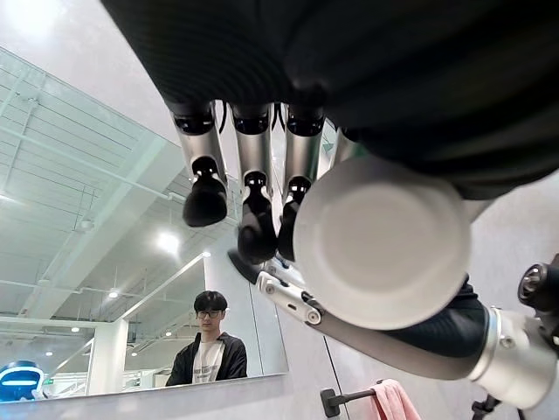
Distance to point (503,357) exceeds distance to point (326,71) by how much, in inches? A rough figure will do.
4 in
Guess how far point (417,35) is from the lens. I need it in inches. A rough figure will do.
2 in
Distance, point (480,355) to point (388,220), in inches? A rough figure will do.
5 in
